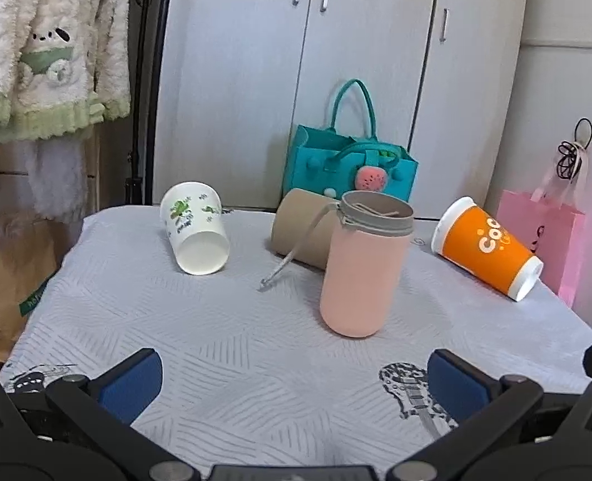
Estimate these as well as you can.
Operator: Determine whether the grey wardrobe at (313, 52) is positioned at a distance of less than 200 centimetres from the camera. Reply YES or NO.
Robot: YES
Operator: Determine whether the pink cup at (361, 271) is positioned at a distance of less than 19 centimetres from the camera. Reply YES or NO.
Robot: NO
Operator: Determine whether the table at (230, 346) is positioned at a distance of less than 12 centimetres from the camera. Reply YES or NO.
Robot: NO
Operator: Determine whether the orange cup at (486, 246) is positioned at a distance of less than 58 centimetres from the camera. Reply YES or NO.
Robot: YES
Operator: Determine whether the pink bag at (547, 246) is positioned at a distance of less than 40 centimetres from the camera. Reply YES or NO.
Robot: NO
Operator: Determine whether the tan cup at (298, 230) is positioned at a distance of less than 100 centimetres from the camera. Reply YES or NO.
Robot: YES
